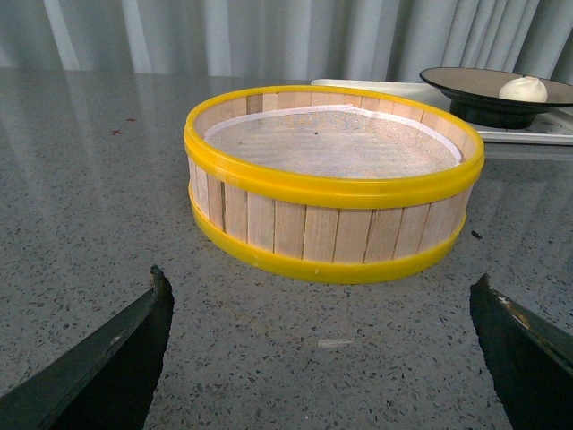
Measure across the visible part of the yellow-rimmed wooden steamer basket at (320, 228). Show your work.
Real span ≈ 17.7 cm
Edges: (190, 173), (468, 196)
Span in the image = √((468 - 190)² + (196 - 173)²) = 279 px
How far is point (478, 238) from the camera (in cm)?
26.0
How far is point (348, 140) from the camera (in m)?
0.344
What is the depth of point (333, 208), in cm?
18.6
